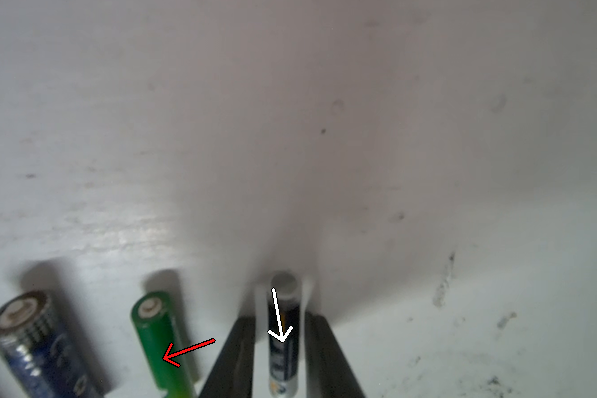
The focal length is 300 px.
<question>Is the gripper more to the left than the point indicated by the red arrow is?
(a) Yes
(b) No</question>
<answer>b</answer>
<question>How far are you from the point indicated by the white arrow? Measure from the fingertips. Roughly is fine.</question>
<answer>1 cm</answer>
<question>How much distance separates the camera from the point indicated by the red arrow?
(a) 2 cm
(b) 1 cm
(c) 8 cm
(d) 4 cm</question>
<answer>c</answer>
